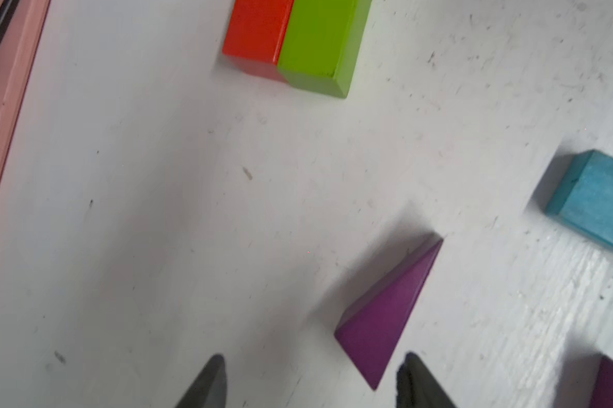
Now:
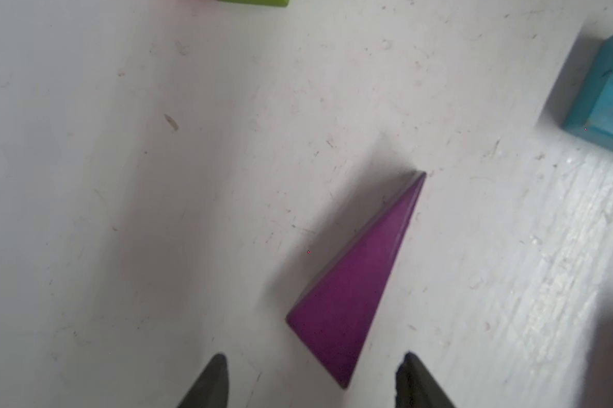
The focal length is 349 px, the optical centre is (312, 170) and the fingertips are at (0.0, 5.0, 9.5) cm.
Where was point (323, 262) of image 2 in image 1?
[359, 294]
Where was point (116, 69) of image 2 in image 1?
[207, 128]
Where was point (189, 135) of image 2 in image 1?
[260, 184]
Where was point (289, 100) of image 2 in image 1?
[341, 168]
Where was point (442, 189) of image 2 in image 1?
[453, 248]
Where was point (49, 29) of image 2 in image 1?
[157, 92]
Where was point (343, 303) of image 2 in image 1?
[377, 327]
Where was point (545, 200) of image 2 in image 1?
[529, 265]
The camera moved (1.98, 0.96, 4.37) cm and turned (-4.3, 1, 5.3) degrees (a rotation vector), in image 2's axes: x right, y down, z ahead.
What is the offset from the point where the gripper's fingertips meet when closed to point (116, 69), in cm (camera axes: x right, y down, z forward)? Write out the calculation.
In image 1: (207, 128)
Lens distortion: small
Corrected for the turn = (207, 128) rotated by (4.3, -1, -5.3) degrees = (194, 111)
Shift in x = 194 - 116 = 78 px
Pixels from centre = 194 - 312 = -118 px
Depth = (focal length × move right - pixels from centre × move ahead) / shift = (349 × 1.98 - (-118) × 4.37) / 78 = (691.02 - (-515.66)) / 78 = 1206.68 / 78 = 15.5 cm
Right of the camera ≈ -8.7 cm
Down from the camera ≈ -4.2 cm
Offset = (right, down, depth) - fingertips = (-8.7, -4.2, 15.5) - (0.0, 5.0, 9.5) = (-8.7, -9.2, 6.0) cm
Between the fingers? no
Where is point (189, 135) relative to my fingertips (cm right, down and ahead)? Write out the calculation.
In image 1: (260, 184)
Lens distortion: small
Corrected for the turn = (260, 184) rotated by (4.3, -1, -5.3) degrees = (254, 163)
Shift in x = 254 - 189 = 65 px
Pixels from centre = 254 - 312 = -58 px
Depth = (focal length × move right - pixels from centre × move ahead) / shift = (349 × 1.98 - (-58) × 4.37) / 65 = (691.02 - (-253.46)) / 65 = 944.48 / 65 = 14.5 cm
Right of the camera = (x - centre x) × depth / focal length = (189 - 312) × 14.5 / 349 = -5.1 cm
Down from the camera = (y - centre y) × depth / focal length = (135 - 170) × 14.5 / 349 = -1.5 cm
Offset = (right, down, depth) - fingertips = (-5.1, -1.5, 14.5) - (0.0, 5.0, 9.5) = (-5.1, -6.5, 5.0) cm
Between the fingers? no
